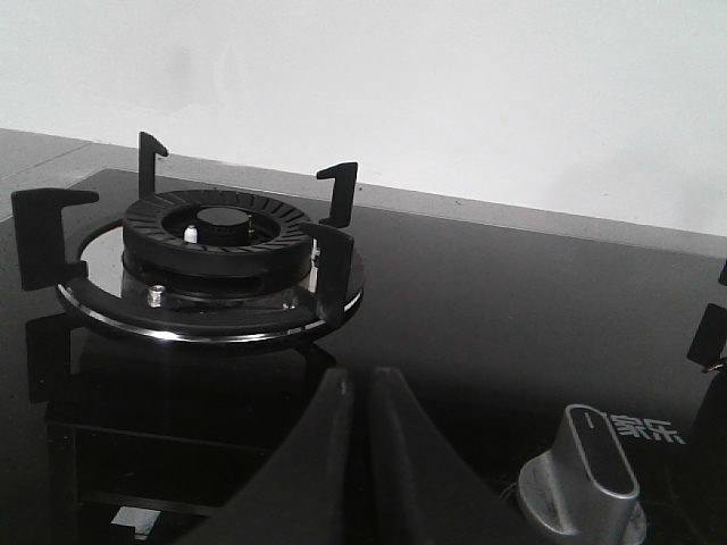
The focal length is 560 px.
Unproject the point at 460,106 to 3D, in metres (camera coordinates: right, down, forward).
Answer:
(0.097, -0.145, 0.566)

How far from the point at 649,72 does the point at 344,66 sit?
0.295 m

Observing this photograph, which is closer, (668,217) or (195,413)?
(195,413)

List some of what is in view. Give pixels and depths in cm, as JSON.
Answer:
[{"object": "knob", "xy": [591, 454], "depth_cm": 18.0}]

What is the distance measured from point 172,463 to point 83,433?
3.7cm

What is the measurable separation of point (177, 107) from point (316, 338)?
15.15 inches

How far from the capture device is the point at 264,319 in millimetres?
282

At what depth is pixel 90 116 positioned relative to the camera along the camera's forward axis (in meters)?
0.589

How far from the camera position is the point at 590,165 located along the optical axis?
1.915ft

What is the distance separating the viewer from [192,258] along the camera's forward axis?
29.0cm

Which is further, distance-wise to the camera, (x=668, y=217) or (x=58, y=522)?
(x=668, y=217)

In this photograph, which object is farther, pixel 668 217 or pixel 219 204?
pixel 668 217

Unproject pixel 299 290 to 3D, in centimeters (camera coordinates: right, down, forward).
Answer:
(-3.6, 2.2, 30.8)

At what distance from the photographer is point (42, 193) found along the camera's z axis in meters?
0.261

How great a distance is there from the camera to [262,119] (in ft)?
1.901

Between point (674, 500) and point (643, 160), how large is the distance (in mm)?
440

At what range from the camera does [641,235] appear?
567mm

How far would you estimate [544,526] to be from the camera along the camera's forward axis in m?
0.184
